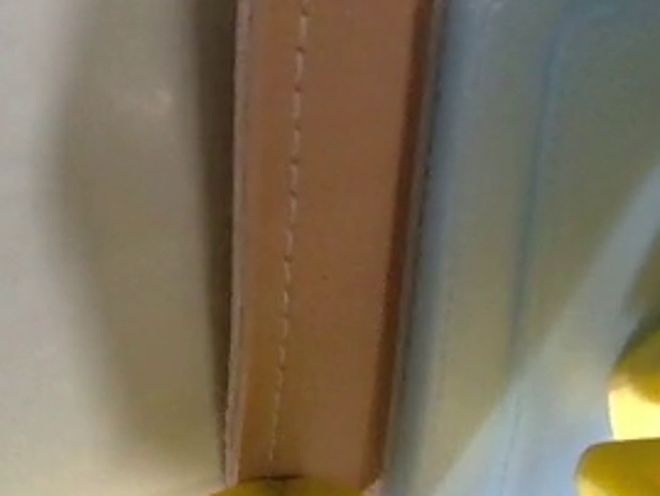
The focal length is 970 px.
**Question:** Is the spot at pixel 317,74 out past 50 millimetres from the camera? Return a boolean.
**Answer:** True

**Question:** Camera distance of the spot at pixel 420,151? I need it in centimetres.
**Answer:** 8.3

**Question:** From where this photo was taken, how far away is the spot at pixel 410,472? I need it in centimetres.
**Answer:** 10.0

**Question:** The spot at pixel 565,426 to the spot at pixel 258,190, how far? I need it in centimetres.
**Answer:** 5.8

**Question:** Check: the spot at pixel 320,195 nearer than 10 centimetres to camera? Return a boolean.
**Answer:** True

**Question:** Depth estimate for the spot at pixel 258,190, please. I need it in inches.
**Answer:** 2.9

